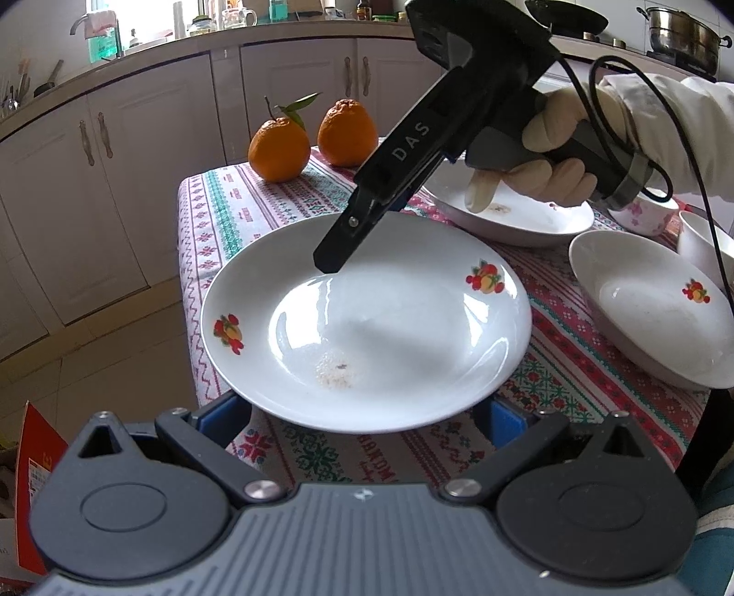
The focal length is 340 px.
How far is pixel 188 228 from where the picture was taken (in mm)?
318

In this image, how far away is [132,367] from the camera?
2.917ft

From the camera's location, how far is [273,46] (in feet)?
2.506

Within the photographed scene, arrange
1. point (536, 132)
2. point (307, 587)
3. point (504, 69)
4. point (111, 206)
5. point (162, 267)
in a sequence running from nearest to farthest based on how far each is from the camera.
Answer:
point (307, 587), point (504, 69), point (536, 132), point (111, 206), point (162, 267)

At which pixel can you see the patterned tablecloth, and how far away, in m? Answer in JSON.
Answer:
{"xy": [239, 215], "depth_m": 0.325}

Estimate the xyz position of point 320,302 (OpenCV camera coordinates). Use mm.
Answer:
(-26, -3, 204)

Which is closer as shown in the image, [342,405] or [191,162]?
[342,405]

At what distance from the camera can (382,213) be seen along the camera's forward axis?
0.170m

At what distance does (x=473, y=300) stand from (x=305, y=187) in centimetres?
27.0

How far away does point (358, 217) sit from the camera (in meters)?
0.169

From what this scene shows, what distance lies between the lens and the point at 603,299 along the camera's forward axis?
0.722ft

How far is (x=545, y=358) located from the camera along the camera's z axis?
0.602ft

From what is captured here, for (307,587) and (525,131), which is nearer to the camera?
(307,587)

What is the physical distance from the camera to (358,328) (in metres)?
0.190

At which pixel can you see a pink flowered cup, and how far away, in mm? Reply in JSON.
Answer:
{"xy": [642, 215], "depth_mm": 283}

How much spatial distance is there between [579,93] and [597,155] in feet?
0.137

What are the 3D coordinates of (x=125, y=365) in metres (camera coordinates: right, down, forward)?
(-0.764, 0.186, 0.892)

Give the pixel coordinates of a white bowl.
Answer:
[702,243]

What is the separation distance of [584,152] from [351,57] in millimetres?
1050

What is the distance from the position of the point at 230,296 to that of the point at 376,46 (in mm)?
1143
